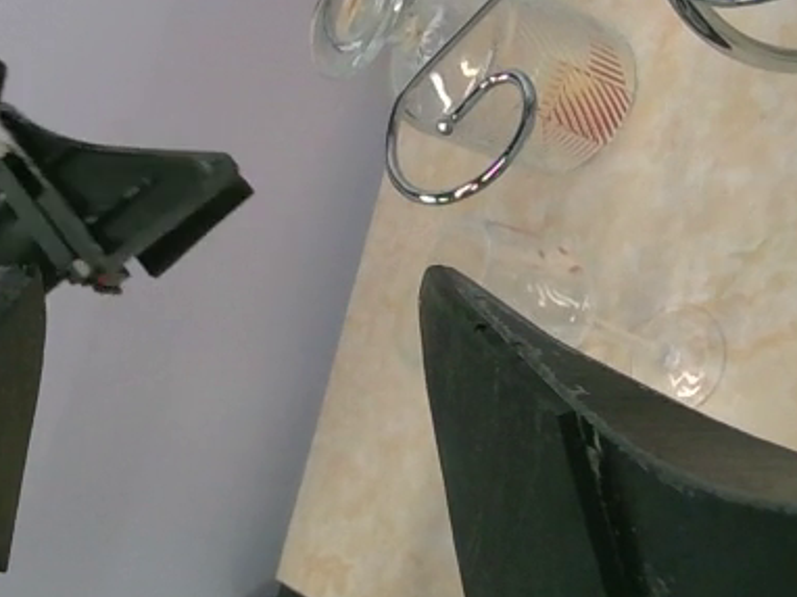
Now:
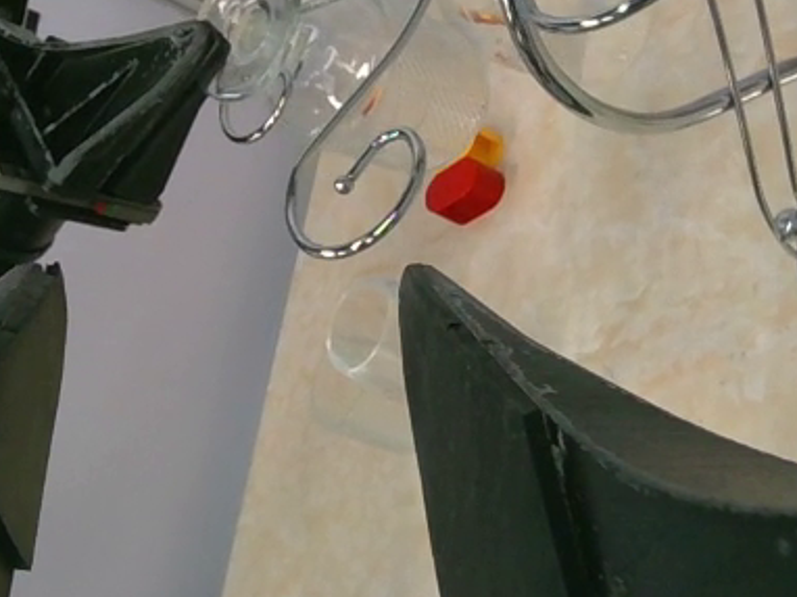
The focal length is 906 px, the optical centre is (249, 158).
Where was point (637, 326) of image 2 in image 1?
[752, 279]
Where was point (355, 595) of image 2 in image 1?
[429, 527]
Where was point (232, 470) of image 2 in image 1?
[308, 391]
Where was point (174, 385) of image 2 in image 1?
[253, 304]
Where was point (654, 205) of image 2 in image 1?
[780, 150]
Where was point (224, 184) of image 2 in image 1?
[310, 103]
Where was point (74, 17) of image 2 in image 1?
out of view
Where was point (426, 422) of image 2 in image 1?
on the gripper
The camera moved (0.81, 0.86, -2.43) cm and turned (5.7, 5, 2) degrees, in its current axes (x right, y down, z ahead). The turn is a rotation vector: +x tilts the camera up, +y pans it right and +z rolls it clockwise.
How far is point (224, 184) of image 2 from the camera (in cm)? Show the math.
In image 1: (310, 103)
Lens distortion: small
Corrected for the turn = (310, 103) rotated by (-5.7, -5, -2) degrees = (230, 193)
Disparity in y = 193 - 184 = 9 px, too small to triangulate
Estimated depth ~ 105.9 cm
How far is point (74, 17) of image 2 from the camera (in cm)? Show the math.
In image 1: out of view, so can't triangulate
Estimated depth ~ 101.5 cm
